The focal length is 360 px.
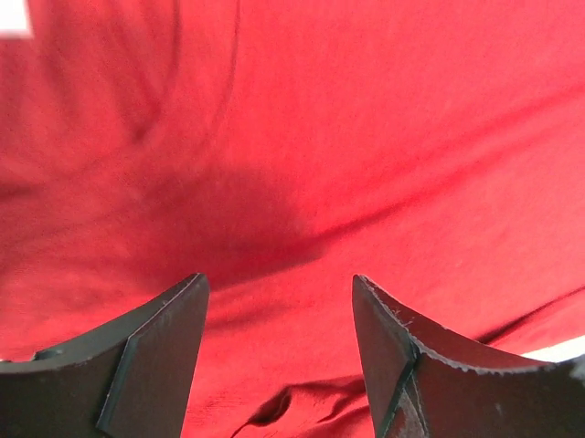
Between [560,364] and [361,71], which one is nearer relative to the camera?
[560,364]

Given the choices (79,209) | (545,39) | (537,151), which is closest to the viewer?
(79,209)

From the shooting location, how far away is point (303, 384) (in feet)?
0.741

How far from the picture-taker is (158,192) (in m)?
0.146

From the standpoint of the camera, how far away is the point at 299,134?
154 millimetres

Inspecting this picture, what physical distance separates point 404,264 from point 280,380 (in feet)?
0.339

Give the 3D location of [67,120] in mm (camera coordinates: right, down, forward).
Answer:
(-83, -36, 126)

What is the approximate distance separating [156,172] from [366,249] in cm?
11.2

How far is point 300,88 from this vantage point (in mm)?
145

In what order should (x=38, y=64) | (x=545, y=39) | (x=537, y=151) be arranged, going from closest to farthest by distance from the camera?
1. (x=38, y=64)
2. (x=545, y=39)
3. (x=537, y=151)

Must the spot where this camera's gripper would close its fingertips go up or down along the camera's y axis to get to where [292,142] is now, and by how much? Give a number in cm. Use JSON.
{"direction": "up", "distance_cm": 5.9}

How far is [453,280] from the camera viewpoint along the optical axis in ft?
0.741

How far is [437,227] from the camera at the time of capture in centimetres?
20.2

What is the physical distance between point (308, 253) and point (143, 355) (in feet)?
0.352

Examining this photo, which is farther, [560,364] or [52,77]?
[52,77]

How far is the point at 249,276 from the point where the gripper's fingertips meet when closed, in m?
0.033

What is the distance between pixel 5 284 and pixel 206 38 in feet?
0.416

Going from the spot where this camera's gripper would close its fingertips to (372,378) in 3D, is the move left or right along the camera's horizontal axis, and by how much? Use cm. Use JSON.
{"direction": "right", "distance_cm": 3.1}

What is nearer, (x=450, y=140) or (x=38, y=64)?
(x=38, y=64)

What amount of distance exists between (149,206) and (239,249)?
1.75 inches

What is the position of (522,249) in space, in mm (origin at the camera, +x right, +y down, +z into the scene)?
(148, 18, 233)

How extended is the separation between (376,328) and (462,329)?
182mm

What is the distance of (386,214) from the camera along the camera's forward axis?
0.186 m

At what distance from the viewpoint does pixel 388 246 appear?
19.7 centimetres

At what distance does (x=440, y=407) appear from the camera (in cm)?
6.0

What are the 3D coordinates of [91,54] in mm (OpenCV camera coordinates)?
(-70, -57, 120)

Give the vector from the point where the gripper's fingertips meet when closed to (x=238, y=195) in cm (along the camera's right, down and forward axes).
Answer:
(-1.8, -3.6, 0.9)
